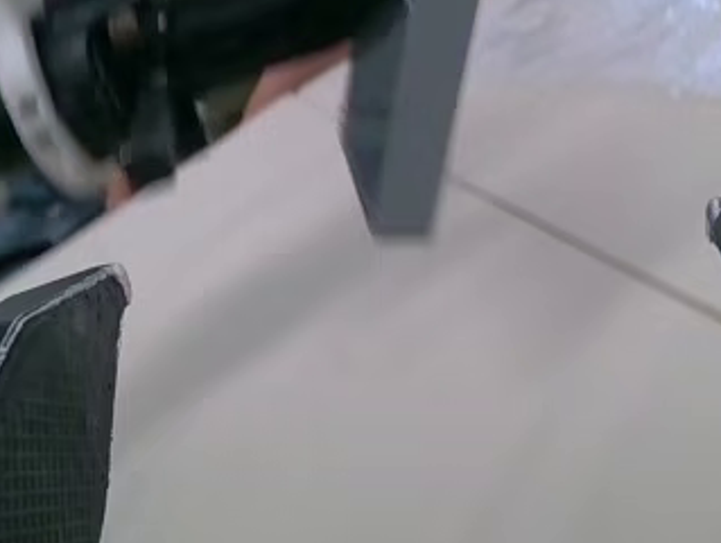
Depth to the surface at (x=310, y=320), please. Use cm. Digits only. 46.3
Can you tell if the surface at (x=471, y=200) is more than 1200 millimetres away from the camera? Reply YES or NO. NO
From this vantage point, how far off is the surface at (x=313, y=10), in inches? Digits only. 9.6
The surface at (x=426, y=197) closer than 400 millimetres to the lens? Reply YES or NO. YES
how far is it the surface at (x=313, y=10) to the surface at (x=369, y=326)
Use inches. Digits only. 8.8
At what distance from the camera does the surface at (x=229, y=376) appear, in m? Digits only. 0.448
